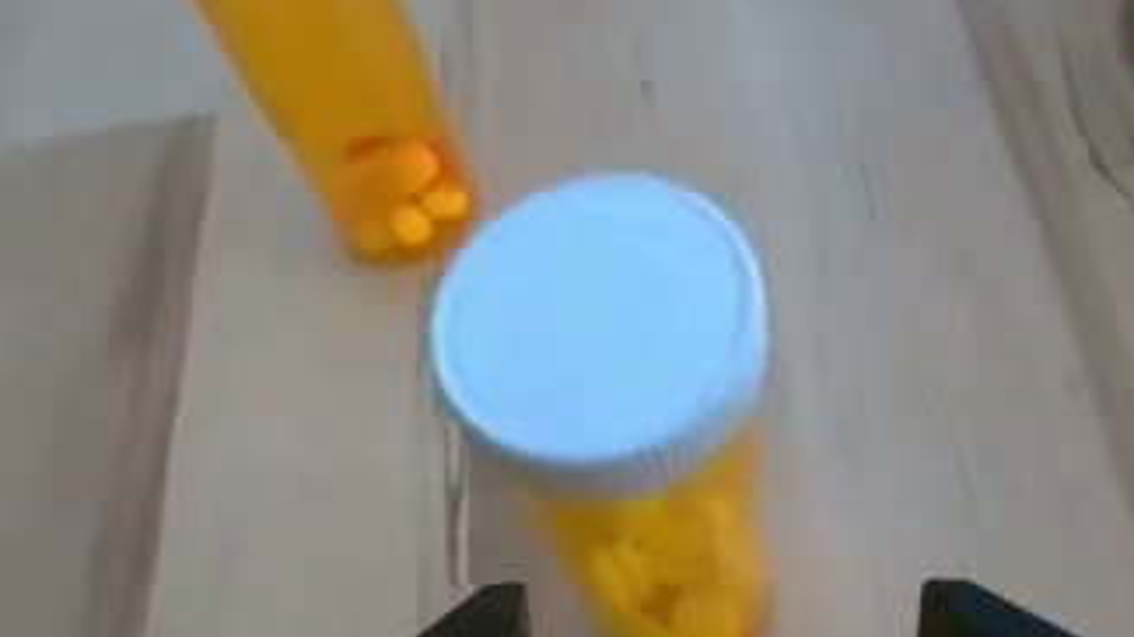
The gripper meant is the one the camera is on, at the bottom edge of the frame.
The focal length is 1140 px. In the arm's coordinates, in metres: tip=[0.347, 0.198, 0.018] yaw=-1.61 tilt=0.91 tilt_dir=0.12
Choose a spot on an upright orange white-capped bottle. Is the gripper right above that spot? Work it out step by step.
Upright orange white-capped bottle: pixel (614, 414)
Spot straight below the gripper: (742, 624)
Offset right in the image: about -0.005 m
Offset up in the image: about 0.004 m
Image right, in the arm's axes = (cos(yaw), sin(yaw)) = (cos(-1.61), sin(-1.61)) = (-0.039, -0.999)
Image up, in the arm's axes = (-sin(yaw), cos(yaw)) = (0.999, -0.039)
Move = offset right * image right + offset up * image up = -0.005 * (-0.039, -0.999) + 0.004 * (0.999, -0.039) = (0.004, 0.005) m
Goal = tip + move = (0.347, 0.198) + (0.004, 0.005) = (0.351, 0.203) m
Distance to move = sqrt(0.004^2 + 0.005^2) = 0.006 m
Lined up (within 0.02 m)? 0.006 < 0.02, so yes
